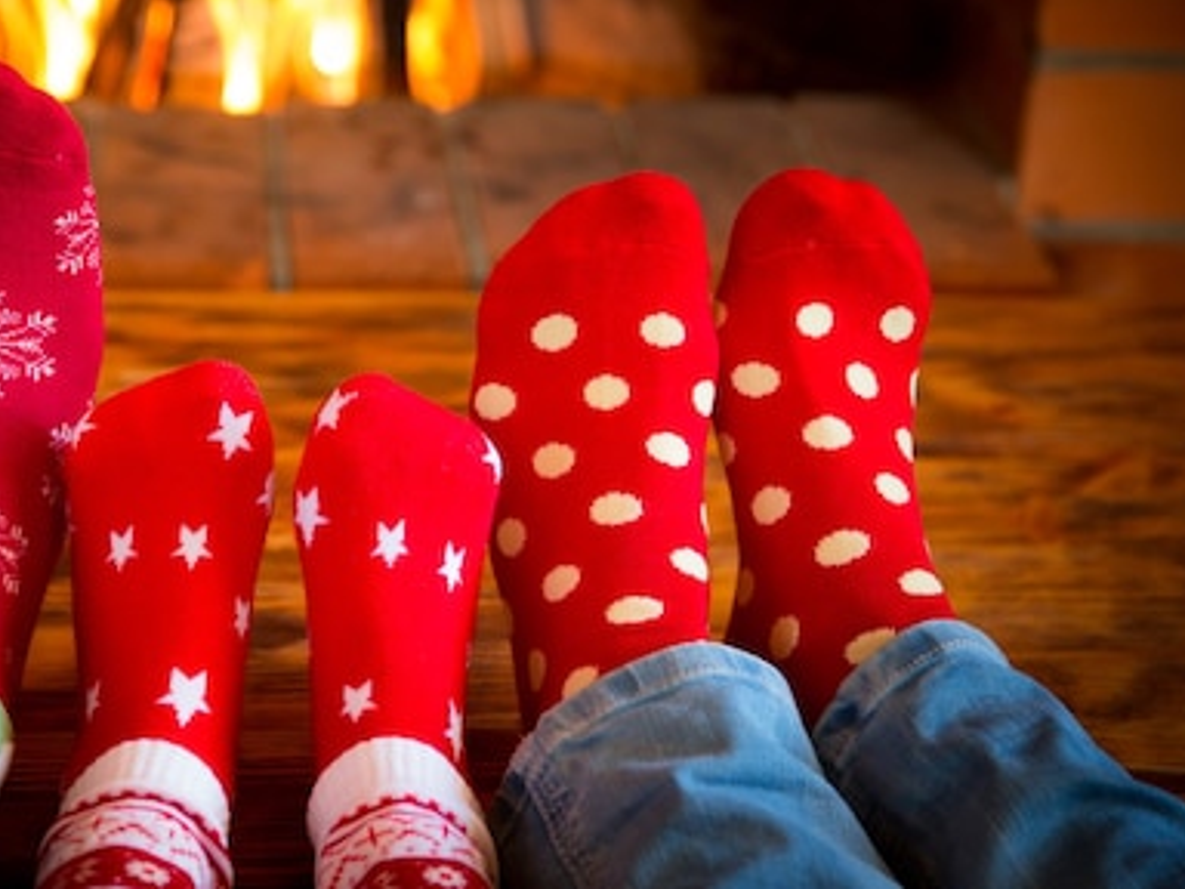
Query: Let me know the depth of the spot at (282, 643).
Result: 1.30m
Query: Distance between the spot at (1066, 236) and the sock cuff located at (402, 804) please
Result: 0.75m
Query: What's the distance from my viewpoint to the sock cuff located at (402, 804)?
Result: 1.11m
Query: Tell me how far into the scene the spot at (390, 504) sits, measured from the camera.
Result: 1.22m
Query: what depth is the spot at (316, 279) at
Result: 1.61m
